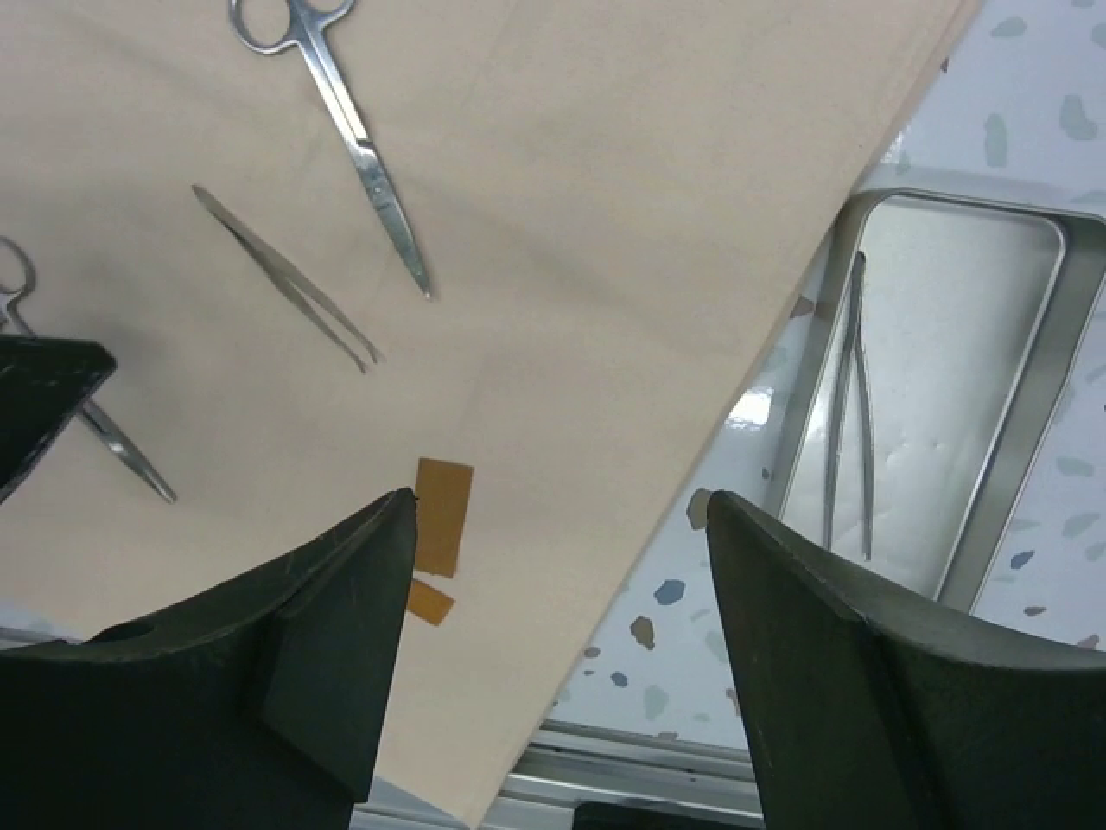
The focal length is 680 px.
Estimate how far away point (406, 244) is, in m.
0.277
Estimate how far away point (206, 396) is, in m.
0.312
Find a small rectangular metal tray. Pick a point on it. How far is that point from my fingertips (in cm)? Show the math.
Where the fingertips would meet: pixel (560, 507), depth ≈ 14.9 cm
Small rectangular metal tray: pixel (977, 289), depth ≈ 26.3 cm
Forward = object depth - fingertip depth = 26.3 - 14.9 = 11.4 cm
Right of the fingertips ≈ 16.2 cm
Down from the fingertips ≈ -7.1 cm
Distance = √(forward² + right² + down²) = √(11.4² + 16.2² + (-7.1)²) = 21.0 cm
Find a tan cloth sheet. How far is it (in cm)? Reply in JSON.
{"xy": [624, 173], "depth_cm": 26.1}
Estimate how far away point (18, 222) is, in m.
0.294
